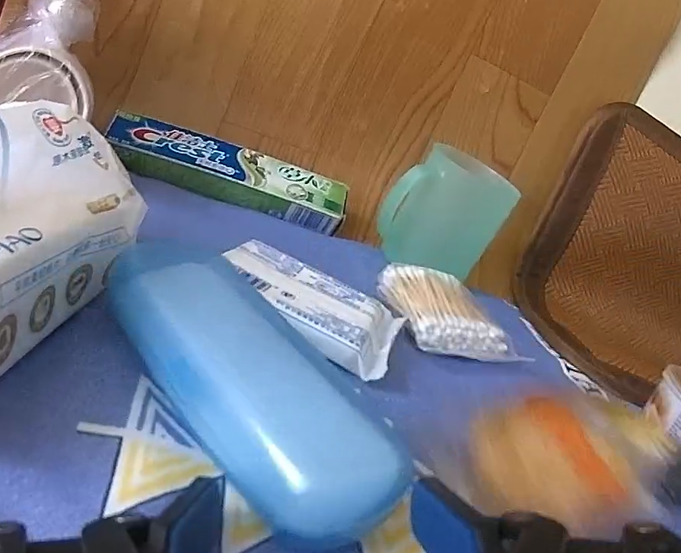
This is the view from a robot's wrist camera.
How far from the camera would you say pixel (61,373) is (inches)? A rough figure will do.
7 in

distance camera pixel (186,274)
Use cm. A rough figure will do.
20 cm

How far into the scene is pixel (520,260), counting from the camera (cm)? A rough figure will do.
52 cm

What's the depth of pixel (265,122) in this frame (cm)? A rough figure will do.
47 cm

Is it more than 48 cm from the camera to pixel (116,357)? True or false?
false

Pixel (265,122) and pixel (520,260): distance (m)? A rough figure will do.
0.26 m

